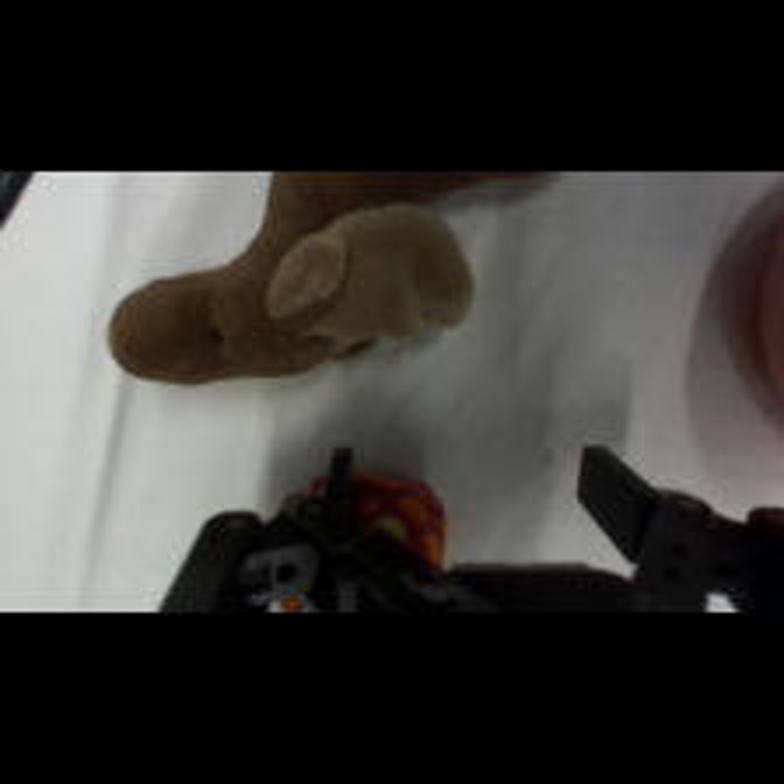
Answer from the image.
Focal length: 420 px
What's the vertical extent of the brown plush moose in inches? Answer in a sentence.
Its top is 2.4 inches up.

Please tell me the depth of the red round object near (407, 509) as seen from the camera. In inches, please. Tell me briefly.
Estimated at 6.1 inches.

